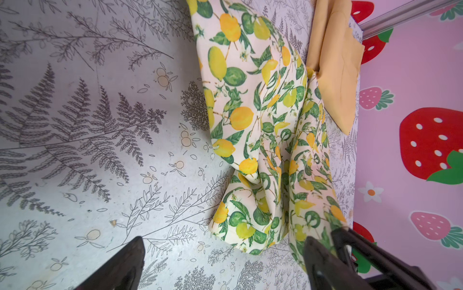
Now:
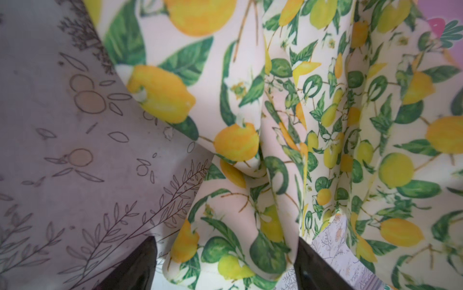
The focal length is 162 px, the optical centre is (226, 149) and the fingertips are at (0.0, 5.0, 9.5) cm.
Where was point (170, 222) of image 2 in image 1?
[208, 202]
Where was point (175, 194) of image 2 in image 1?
[212, 187]
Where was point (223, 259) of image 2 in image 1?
[238, 225]
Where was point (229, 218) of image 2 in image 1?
[243, 200]
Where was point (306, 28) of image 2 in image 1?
[281, 106]
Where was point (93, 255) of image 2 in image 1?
[177, 211]
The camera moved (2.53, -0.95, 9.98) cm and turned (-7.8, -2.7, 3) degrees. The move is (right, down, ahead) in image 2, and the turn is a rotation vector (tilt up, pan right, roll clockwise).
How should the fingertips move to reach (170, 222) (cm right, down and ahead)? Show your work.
Same point in image 1: (208, 202)
Lens distortion: small
With the camera's turn undone = (208, 202) rotated by (7.8, 2.7, -3) degrees = (218, 179)
Disparity in x = 218 - 170 = 48 px
Pixels from centre = 218 - 226 = -8 px
Depth = (focal length * move right - pixels from centre * move ahead) / disparity = (162 * 2.53 - (-8) * 9.98) / 48 = (409.86 - (-79.84)) / 48 = 489.7 / 48 = 10.2 cm
Right of the camera ~ -3.5 cm
Down from the camera ~ 4.3 cm
Offset = (right, down, depth) - fingertips = (-3.5, 4.3, 10.2) - (0.0, 5.0, 9.5) = (-3.5, -0.7, 0.7) cm
Would the fingertips close on that exact spot? maybe
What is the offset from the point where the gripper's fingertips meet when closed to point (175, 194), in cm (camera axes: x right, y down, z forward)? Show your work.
Same point in image 1: (212, 187)
Lens distortion: small
With the camera's turn undone = (212, 187) rotated by (7.8, 2.7, -3) degrees = (221, 165)
Disparity in x = 221 - 175 = 46 px
Pixels from centre = 221 - 226 = -5 px
Depth = (focal length * move right - pixels from centre * move ahead) / disparity = (162 * 2.53 - (-5) * 9.98) / 46 = (409.86 - (-49.9)) / 46 = 459.76 / 46 = 10.0 cm
Right of the camera ~ -3.1 cm
Down from the camera ~ 2.6 cm
Offset = (right, down, depth) - fingertips = (-3.1, 2.6, 10.0) - (0.0, 5.0, 9.5) = (-3.1, -2.4, 0.5) cm
Would the fingertips close on that exact spot? no
